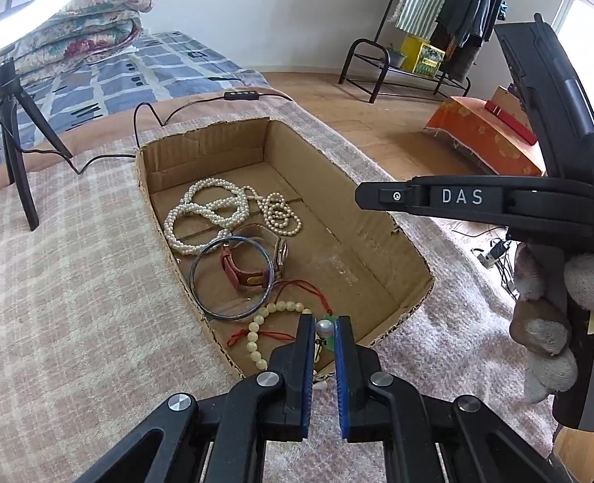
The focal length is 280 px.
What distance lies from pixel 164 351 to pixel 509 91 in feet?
6.748

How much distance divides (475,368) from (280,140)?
332 millimetres

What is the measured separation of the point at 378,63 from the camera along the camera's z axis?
1528mm

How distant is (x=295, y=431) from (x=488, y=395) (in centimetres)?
26.0

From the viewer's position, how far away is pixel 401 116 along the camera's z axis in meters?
1.600

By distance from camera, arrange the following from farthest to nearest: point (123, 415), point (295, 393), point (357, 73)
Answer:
point (357, 73) > point (123, 415) > point (295, 393)

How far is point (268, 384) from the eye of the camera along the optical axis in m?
0.077

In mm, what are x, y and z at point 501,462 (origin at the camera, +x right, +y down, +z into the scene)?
(49, 55, 40)

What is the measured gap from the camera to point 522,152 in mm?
1059

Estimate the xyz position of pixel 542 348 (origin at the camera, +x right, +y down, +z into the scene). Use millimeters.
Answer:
(124, 54, 97)

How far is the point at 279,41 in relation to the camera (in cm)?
150.0

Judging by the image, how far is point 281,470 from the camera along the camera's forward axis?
149 millimetres

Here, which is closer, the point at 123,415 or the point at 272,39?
the point at 123,415

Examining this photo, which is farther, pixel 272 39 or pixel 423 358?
pixel 272 39

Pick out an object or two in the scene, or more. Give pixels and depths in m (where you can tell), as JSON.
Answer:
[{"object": "small silver bead earring", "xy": [324, 327], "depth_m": 0.118}, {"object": "cardboard box", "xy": [406, 278], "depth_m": 0.237}, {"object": "checked blanket", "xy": [67, 307]}, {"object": "long pearl necklace", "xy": [203, 211]}, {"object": "red-strapped watch", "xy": [247, 267]}, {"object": "smaller pearl strand", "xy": [282, 214]}]

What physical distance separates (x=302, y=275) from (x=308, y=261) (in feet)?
0.058

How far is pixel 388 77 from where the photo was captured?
203.7cm

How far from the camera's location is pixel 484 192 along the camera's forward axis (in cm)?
8.6
